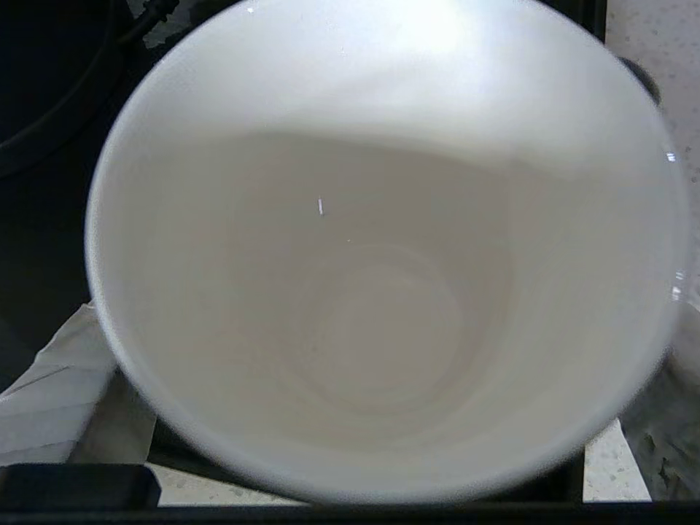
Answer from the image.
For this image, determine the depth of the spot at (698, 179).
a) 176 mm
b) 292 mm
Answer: a
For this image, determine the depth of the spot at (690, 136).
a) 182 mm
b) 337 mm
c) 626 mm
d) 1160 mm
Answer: a
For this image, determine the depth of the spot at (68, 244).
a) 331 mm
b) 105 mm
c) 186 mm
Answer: c
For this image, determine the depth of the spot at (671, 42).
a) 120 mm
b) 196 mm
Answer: b
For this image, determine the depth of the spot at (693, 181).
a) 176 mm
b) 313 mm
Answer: a
